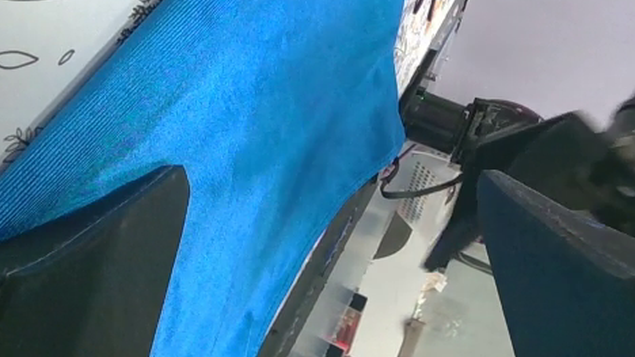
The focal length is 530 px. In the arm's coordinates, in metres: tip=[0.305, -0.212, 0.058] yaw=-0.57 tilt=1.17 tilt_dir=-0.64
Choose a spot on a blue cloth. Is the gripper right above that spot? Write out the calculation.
Blue cloth: at (255, 82)
Going straight down, the gripper lands at: (206, 132)
Offset right in the picture ≈ 0.026 m
Offset up in the picture ≈ -0.006 m (measured in the arm's xy plane; from this camera angle, the point appears above the landing spot)
Picture right, in the arm's axes = (cos(yaw), sin(yaw)) = (cos(-0.57), sin(-0.57)) = (0.842, -0.540)
Picture up, in the arm's axes = (-sin(yaw), cos(yaw)) = (0.540, 0.842)
Move = offset right · picture right + offset up · picture up = 0.026 · (0.842, -0.540) + (-0.006) · (0.540, 0.842) = (0.019, -0.019) m
Goal = tip + move = (0.305, -0.212) + (0.019, -0.019) = (0.324, -0.231) m
Distance to move = √(0.019² + (-0.019)²) = 0.027 m
Lined up (within 0.02 m)? 0.027 ≥ 0.02, so no
